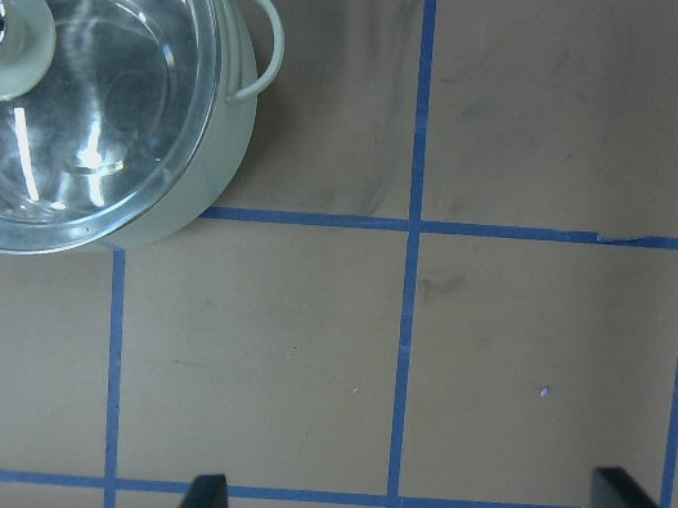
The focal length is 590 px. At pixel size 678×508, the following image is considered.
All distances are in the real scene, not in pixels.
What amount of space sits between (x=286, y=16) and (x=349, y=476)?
387 millimetres

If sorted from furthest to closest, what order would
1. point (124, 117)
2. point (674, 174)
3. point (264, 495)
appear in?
point (264, 495) → point (674, 174) → point (124, 117)

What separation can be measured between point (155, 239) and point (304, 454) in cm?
21.9

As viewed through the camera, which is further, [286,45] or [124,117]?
[286,45]

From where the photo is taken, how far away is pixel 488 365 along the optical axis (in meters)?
0.496

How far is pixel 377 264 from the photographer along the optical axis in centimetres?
49.4

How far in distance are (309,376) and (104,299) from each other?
183 millimetres

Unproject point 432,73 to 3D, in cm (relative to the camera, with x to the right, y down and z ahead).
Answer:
(7.6, -14.6, 47.9)

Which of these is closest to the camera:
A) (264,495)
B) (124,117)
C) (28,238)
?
(28,238)

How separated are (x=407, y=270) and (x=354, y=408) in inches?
4.95

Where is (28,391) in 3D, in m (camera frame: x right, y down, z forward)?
(-0.263, 0.117, 0.515)

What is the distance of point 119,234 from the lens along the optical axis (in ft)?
1.330

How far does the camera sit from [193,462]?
20.23 inches

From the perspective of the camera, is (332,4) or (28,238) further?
(332,4)

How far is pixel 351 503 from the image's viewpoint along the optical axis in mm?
511

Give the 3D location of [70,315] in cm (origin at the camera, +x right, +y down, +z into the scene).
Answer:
(-22.5, 5.2, 50.8)

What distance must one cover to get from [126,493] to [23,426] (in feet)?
0.343

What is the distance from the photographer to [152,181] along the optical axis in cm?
36.4

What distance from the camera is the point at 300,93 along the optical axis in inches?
19.09

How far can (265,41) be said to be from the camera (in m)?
0.483

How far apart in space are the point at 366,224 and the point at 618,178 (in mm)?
211

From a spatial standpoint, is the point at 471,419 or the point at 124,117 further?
the point at 471,419

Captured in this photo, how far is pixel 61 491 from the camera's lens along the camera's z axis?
521 mm
